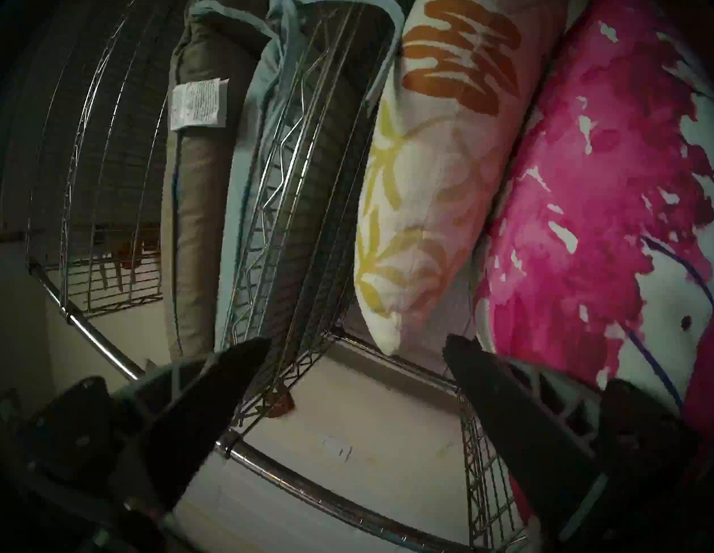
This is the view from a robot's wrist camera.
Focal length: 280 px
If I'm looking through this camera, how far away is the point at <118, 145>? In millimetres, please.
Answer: About 552 mm.
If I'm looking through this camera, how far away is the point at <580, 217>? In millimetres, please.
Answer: About 98 mm.
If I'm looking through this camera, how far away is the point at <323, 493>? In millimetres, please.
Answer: About 290 mm.
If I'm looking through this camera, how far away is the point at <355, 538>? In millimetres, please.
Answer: About 926 mm.
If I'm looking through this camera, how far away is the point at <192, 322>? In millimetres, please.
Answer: About 361 mm.
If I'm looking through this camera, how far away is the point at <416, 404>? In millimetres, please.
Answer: About 767 mm.
